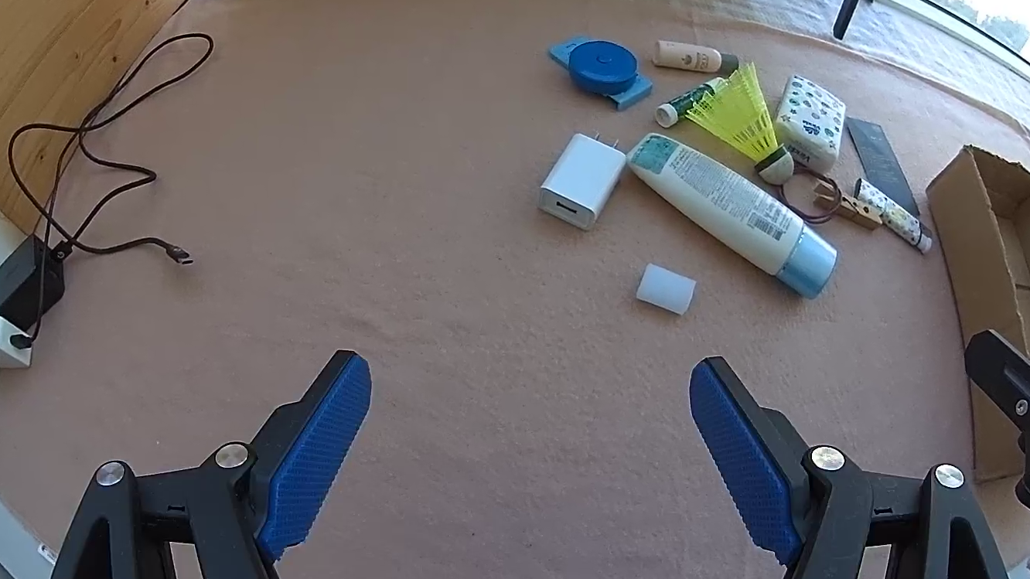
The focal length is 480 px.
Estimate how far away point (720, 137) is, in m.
0.305
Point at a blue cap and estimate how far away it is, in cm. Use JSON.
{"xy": [809, 266], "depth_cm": 23.9}
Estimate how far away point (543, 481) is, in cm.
20.2
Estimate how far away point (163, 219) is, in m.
0.258
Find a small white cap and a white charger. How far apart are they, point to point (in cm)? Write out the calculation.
Small white cap: pixel (667, 291), depth: about 24.3 cm
White charger: pixel (577, 189), depth: about 26.0 cm
Offset in the image plane: about 7.2 cm
Depth offset = 26.0 - 24.3 = 1.7 cm
Distance = sqrt(offset in the image plane^2 + depth offset^2) = sqrt(7.2^2 + 1.7^2) = 7.4 cm
